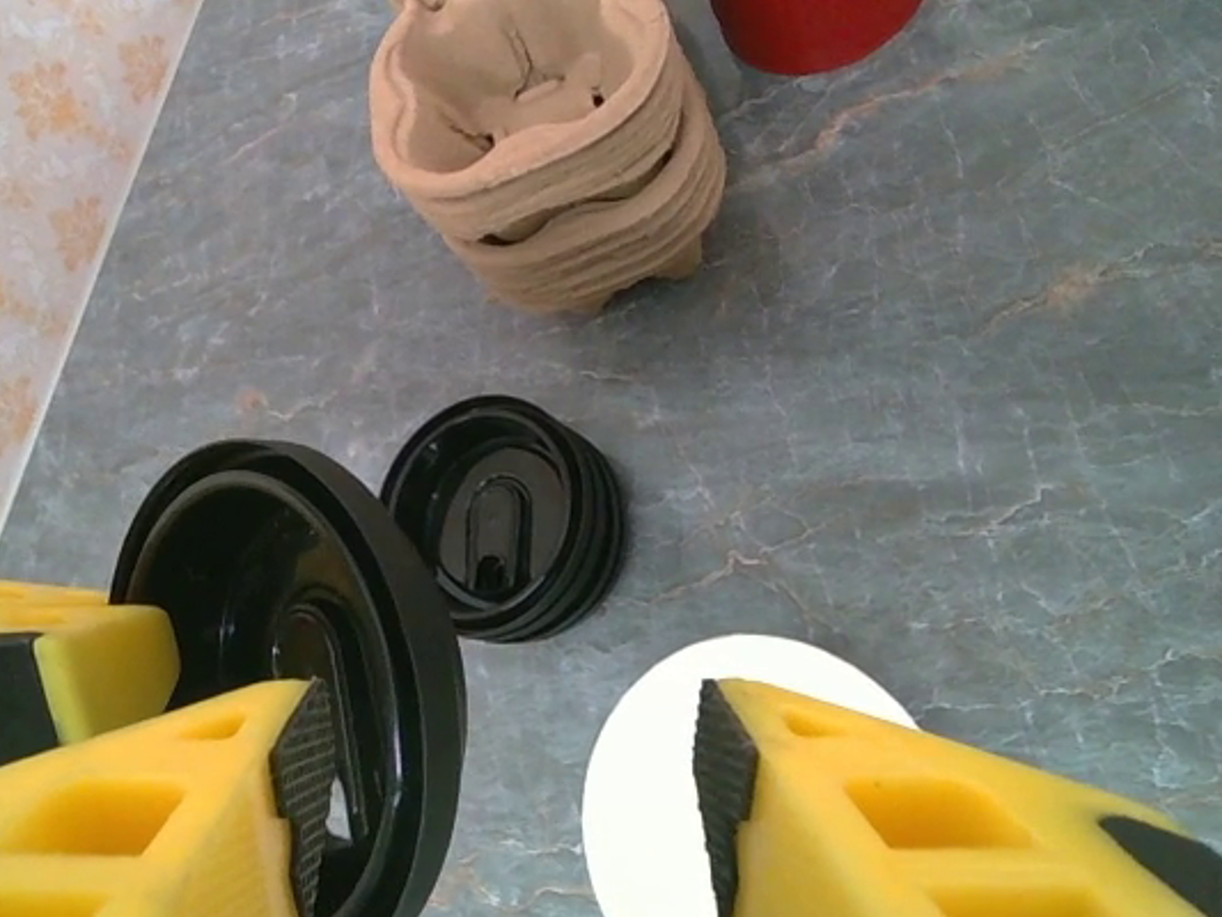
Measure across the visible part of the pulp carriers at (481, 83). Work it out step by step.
Actual span: about 10.8 cm
Edge pixels: (372, 124), (669, 15)
Span in the image = sqrt((669 - 372)^2 + (124 - 15)^2) = 316 px
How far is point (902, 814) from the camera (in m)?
0.07
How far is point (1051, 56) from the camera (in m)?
0.34
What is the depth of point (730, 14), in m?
0.38
